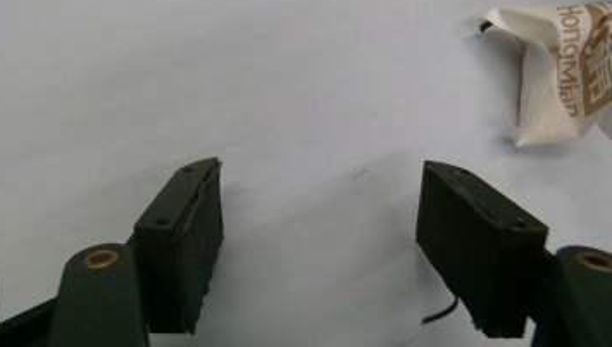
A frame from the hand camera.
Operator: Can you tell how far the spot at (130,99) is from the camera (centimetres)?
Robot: Looking through the camera, the spot at (130,99) is about 11.7 cm away.
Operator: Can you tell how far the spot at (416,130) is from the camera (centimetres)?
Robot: Looking through the camera, the spot at (416,130) is about 12.3 cm away.
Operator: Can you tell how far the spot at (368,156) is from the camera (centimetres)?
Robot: Looking through the camera, the spot at (368,156) is about 11.9 cm away.
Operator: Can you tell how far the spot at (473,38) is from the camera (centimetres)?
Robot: Looking through the camera, the spot at (473,38) is about 13.7 cm away.
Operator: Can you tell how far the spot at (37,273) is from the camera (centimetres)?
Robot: Looking through the camera, the spot at (37,273) is about 9.9 cm away.
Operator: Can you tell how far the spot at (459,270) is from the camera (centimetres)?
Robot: Looking through the camera, the spot at (459,270) is about 7.9 cm away.
